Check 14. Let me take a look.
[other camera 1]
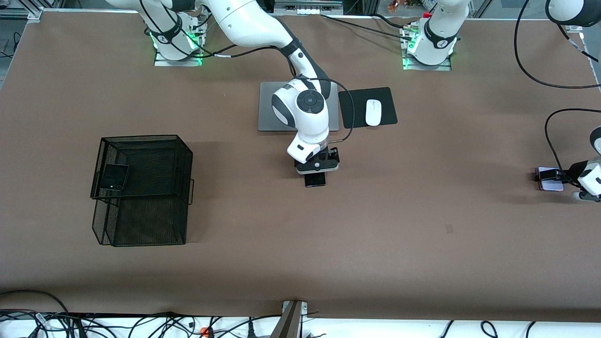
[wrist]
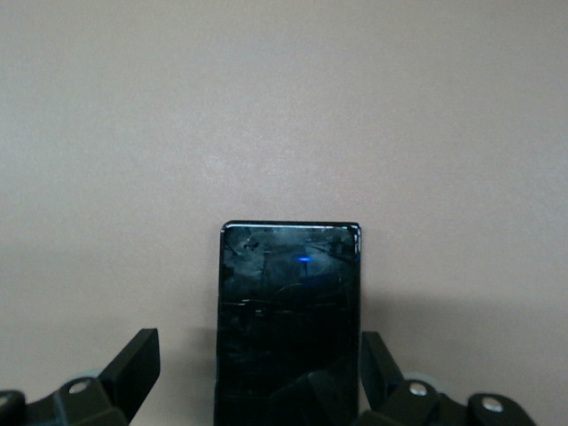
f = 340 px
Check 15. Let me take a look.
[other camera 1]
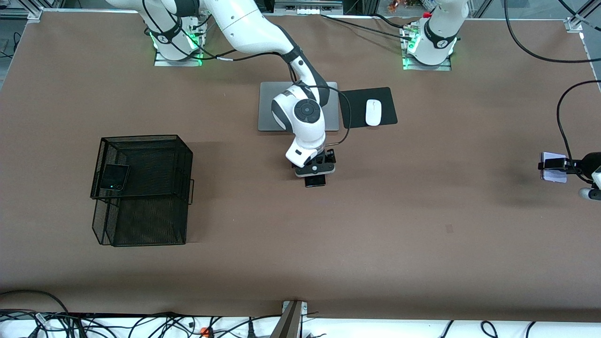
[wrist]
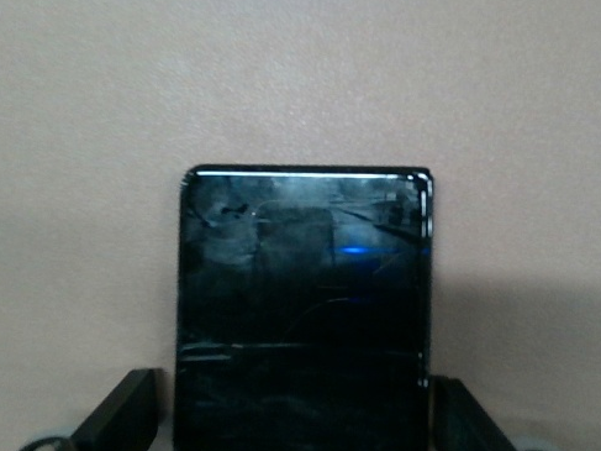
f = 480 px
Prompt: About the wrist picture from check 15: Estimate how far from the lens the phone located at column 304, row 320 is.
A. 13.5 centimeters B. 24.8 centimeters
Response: A.

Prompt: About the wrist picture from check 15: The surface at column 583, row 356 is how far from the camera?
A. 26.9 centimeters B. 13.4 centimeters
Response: B.

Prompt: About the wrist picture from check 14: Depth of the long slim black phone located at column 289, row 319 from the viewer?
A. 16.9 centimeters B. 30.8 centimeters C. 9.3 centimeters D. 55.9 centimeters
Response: A.

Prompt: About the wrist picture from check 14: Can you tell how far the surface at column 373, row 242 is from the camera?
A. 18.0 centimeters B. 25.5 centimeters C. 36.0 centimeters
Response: A.

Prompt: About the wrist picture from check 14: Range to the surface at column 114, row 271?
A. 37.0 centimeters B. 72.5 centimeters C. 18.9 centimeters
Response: C.

